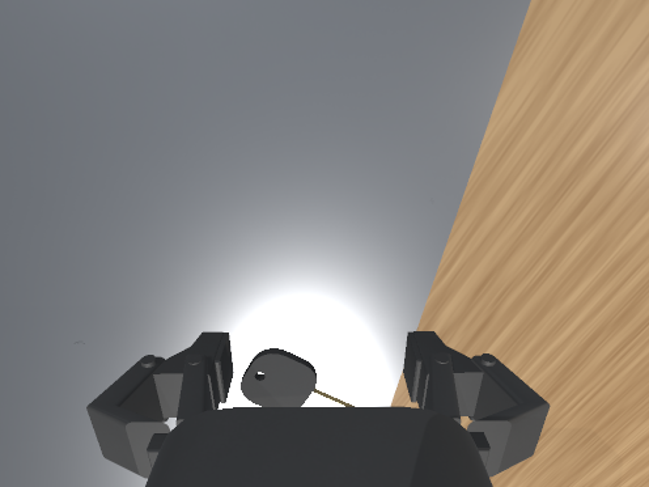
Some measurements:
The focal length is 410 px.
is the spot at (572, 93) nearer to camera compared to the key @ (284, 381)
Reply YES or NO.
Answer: YES
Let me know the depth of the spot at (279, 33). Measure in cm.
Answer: 11.4 centimetres
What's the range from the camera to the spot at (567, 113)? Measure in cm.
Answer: 12.4 centimetres
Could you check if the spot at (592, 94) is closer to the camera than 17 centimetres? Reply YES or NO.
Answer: YES
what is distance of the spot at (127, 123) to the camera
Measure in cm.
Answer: 12.2 centimetres
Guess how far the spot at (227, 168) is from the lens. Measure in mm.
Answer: 128 millimetres
